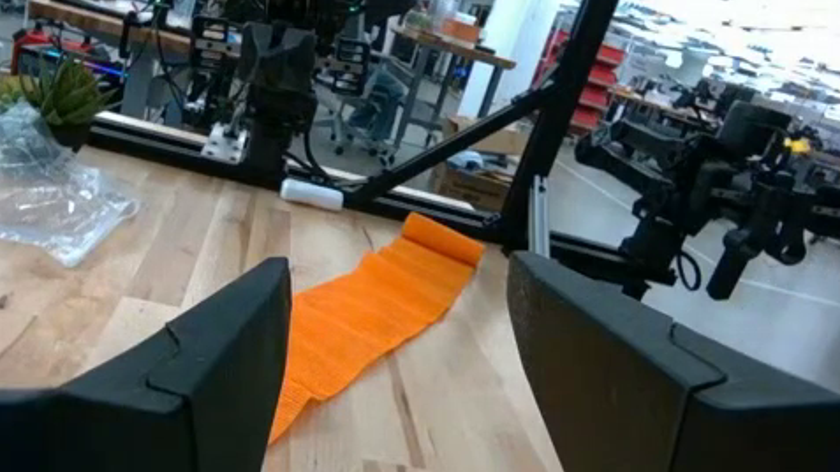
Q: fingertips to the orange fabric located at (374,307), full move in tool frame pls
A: Right 0.008 meters, then down 0.238 meters, then forward 0.367 meters.
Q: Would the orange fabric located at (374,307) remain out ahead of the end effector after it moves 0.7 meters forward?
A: No.
